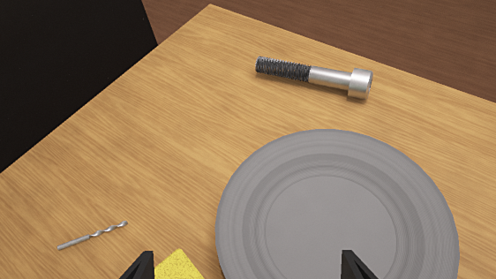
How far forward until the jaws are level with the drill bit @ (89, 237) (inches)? Something like 8.0 inches.
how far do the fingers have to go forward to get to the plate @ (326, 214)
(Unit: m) 0.195 meters in the pointing direction.
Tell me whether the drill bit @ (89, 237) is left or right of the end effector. Confirmed: left.
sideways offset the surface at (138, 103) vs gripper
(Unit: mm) I'd say 126 millimeters left.
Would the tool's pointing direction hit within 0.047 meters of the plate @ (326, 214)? No.
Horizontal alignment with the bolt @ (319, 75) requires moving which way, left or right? Right!
